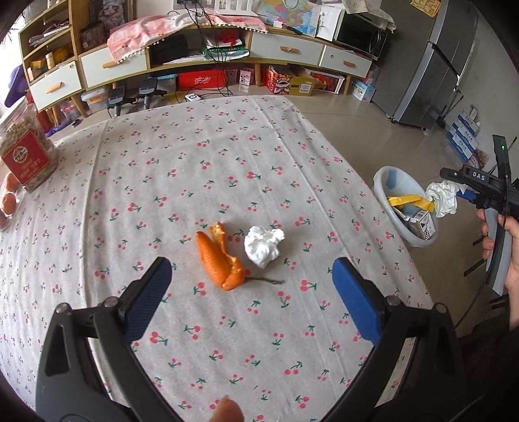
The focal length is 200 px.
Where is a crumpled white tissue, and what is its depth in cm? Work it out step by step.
Position in the image: (263, 245)
Edge pixels: (256, 265), (267, 229)
Span in pixels = √((267 − 256)² + (265 − 229)²) = 38 px
True span ≈ 3.7 cm
Depth = focal length × true span ÷ span in pixels = 200 × 3.7 ÷ 38 = 19.5 cm
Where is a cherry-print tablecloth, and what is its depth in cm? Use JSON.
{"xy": [162, 195], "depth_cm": 22.7}
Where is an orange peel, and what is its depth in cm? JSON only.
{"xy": [221, 260], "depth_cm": 17.7}
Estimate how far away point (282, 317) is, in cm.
16.7
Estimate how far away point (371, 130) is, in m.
1.05
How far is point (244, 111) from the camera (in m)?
0.34
